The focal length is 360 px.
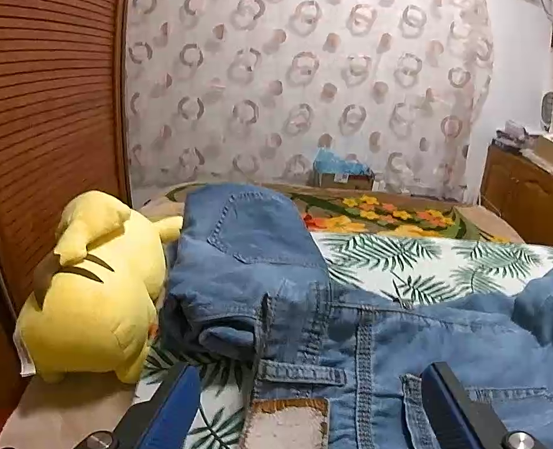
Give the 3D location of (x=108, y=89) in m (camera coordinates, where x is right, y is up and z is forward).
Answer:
(-0.506, 0.417, 0.963)

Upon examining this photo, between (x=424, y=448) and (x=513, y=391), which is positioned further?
(x=513, y=391)

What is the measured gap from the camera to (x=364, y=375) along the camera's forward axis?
212mm

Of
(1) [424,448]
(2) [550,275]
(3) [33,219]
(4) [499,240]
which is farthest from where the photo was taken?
(4) [499,240]

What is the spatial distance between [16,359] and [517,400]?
81.5 centimetres

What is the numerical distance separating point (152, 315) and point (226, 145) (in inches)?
60.36

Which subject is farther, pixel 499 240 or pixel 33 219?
pixel 499 240

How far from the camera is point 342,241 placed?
47.0cm

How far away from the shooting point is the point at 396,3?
1.678 meters

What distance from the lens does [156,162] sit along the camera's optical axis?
200.3 centimetres

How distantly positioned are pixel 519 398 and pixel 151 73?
2.080m

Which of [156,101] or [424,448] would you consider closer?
[424,448]

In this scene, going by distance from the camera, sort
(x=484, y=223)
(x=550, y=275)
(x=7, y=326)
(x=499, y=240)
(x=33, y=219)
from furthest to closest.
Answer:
(x=484, y=223) → (x=499, y=240) → (x=33, y=219) → (x=7, y=326) → (x=550, y=275)

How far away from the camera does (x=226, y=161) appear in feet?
6.599

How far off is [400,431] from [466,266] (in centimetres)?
31.6

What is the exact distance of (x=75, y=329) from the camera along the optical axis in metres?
0.419

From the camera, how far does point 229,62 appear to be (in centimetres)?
181.4

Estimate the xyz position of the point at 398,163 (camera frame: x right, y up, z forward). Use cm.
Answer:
(69.4, 36.6, 200.5)

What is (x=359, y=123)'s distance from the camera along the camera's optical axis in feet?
6.365

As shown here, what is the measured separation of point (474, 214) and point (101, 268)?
4.602 ft

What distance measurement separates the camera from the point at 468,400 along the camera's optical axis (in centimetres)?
7.8

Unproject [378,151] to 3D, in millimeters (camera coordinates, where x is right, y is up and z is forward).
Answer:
(569, 428, 1990)

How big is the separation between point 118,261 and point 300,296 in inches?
16.62
